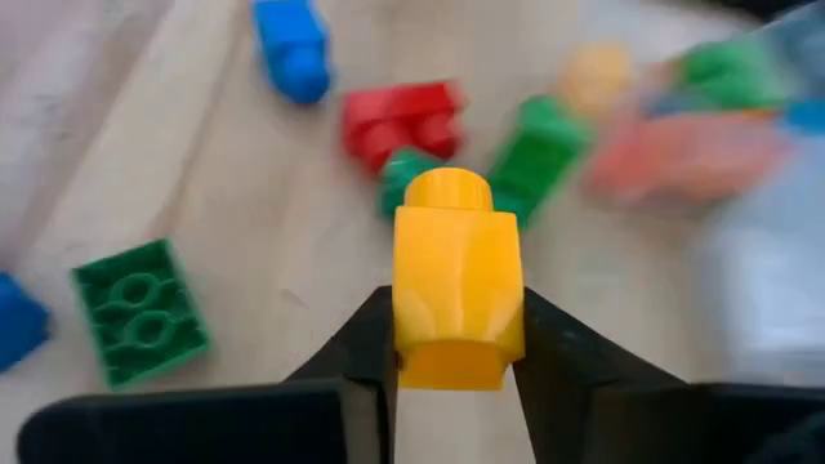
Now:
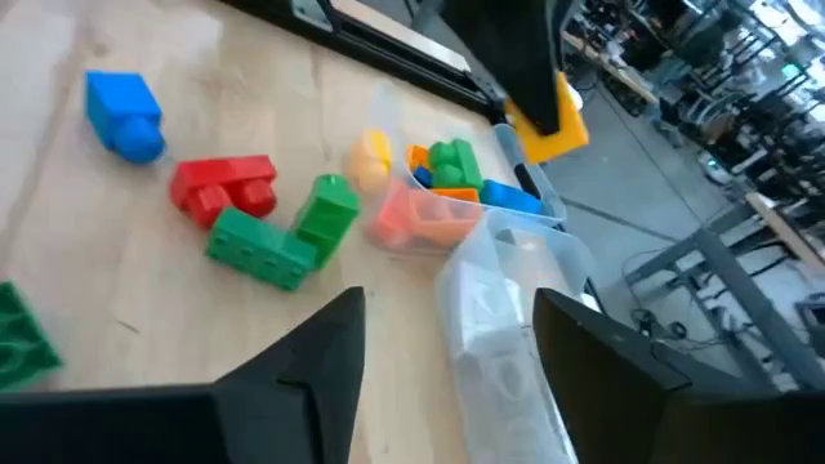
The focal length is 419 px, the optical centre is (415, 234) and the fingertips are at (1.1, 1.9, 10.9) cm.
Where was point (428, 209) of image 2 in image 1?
[682, 149]
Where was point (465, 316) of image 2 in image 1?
[757, 313]
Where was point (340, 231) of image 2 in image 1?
[553, 177]
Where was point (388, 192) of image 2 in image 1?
[621, 125]
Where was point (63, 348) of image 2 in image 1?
[217, 322]
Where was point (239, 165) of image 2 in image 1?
[413, 94]
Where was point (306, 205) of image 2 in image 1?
[510, 141]
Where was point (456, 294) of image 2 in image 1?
[735, 282]
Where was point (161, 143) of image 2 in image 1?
[327, 76]
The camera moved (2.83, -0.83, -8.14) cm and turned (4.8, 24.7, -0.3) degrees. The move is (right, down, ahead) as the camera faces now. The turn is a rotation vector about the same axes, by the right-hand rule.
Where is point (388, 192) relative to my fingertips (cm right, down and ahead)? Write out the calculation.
In image 1: (621, 125)
Lens distortion: small
Corrected for the turn = (621, 125) rotated by (-4.8, -24.7, 0.3) degrees = (425, 172)
Shift in x = 425 − 388 = 37 px
Pixels from centre = 425 − 415 = 10 px
Depth = (focal length × move right − pixels from centre × move ahead) ÷ shift = (419 × 2.83 − 10 × (-8.14)) ÷ 37 = (1185.77 − (-81.4)) ÷ 37 = 1267.17 ÷ 37 = 34.2 cm
Right of the camera = (x − centre x) × depth ÷ focal length = (388 − 415) × 34.2 ÷ 419 = -2.2 cm
Down from the camera = (y − centre y) × depth ÷ focal length = (192 − 234) × 34.2 ÷ 419 = -3.4 cm
Offset = (right, down, depth) − fingertips = (-2.2, -3.4, 34.2) − (1.1, 1.9, 10.9) = (-3.3, -5.3, 23.3) cm
Is that point where the fingertips would close? no
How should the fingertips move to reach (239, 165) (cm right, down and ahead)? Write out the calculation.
In image 1: (413, 94)
Lens distortion: small
Corrected for the turn = (413, 94) rotated by (-4.8, -24.7, 0.3) degrees = (223, 120)
Shift in y = 120 − 165 = -45 px
Pixels from centre = 120 − 234 = -114 px
Depth = (focal length × move down − pixels from centre × move ahead) ÷ shift = (419 × (-0.83) − (-114) × (-8.14)) ÷ (-45) = (-347.77 − 927.96) ÷ (-45) = -1275.73 ÷ (-45) = 28.3 cm
Right of the camera = (x − centre x) × depth ÷ focal length = (239 − 415) × 28.3 ÷ 419 = -11.9 cm
Down from the camera = (y − centre y) × depth ÷ focal length = (165 − 234) × 28.3 ÷ 419 = -4.7 cm
Offset = (right, down, depth) − fingertips = (-11.9, -4.7, 28.3) − (1.1, 1.9, 10.9) = (-13.0, -6.6, 17.4) cm
Is that point where the fingertips would close? no
